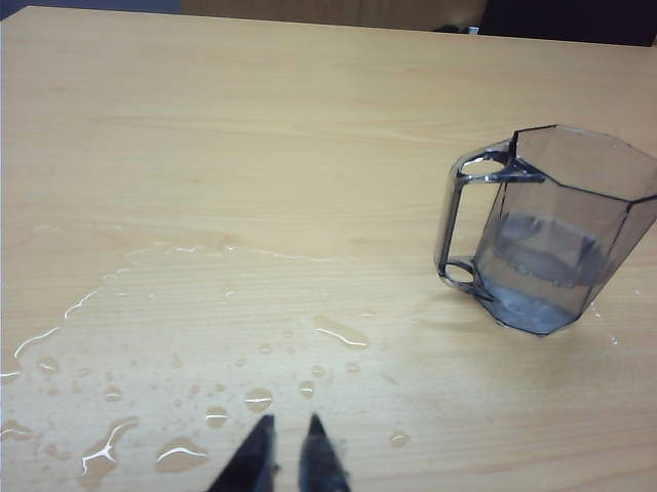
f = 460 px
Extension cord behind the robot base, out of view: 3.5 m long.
[request] How far away does the mug at (x=559, y=236) sit from the point where this was shot? Report lengths in cm. Round it.
[reply] Around 24 cm
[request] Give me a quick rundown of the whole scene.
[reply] A transparent, smoky-grey mug with an angular handle stands on the right of a light wood-grain table, with some clear liquid in it. Drops and small puddles of clear liquid are scattered over the left and front of the table. Dark gripper tips show at the bottom edge, and there's a dark object at the top right.
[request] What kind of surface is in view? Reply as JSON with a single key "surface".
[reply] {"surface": "light wood-grain tabletop"}
[request] Depth of pixel (x=500, y=363) from the viewer? Report lengths in cm. Round it.
[reply] Around 27 cm
[request] What is the depth value of pixel (x=595, y=137)? Report lengths in cm. Round it.
[reply] Around 27 cm
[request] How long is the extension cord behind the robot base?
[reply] 3.5 m
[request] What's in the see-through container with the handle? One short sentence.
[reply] There is some clear liquid in the container.
